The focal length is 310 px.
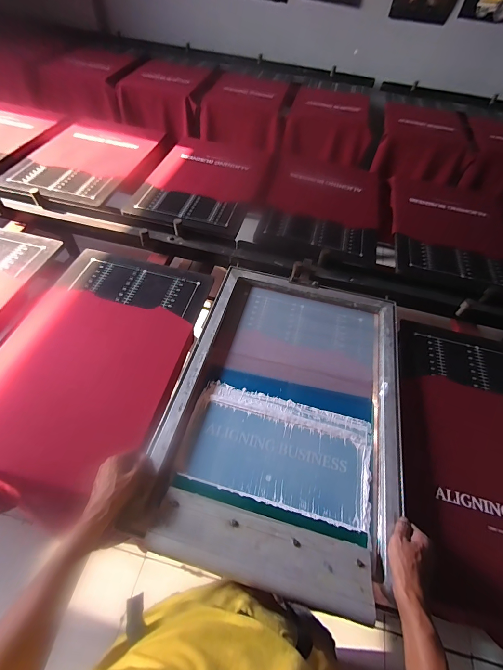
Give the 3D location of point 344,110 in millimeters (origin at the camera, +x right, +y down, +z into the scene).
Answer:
(459, -1106, 1540)

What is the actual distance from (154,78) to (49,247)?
1.296m

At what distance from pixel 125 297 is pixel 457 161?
5.549 ft

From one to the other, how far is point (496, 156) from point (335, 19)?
3.782 feet

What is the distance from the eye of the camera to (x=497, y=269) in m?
0.983

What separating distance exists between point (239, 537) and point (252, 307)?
0.520 metres

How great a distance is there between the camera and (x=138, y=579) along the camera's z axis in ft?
3.580

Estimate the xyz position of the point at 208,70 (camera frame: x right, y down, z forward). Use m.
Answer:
(-0.245, -1.516, 1.796)

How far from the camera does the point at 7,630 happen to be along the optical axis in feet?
1.189

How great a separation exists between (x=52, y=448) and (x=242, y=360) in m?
0.475

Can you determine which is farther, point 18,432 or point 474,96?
point 474,96

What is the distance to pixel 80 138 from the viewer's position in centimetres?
128.0

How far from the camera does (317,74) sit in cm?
184.1

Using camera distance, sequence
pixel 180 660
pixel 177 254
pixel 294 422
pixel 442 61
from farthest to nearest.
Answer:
pixel 442 61
pixel 177 254
pixel 294 422
pixel 180 660

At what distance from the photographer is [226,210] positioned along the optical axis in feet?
3.516

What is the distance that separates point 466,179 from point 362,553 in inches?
70.17

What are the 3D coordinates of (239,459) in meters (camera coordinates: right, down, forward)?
(-0.023, 0.239, 0.600)

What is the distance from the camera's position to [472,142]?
150.5 cm

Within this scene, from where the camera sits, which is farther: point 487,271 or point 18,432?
point 487,271

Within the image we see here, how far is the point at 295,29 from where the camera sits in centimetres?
177.8

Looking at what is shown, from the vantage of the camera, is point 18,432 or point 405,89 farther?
point 405,89

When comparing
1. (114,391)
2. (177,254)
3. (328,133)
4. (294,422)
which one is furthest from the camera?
(328,133)

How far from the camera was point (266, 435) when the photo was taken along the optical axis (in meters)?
0.629
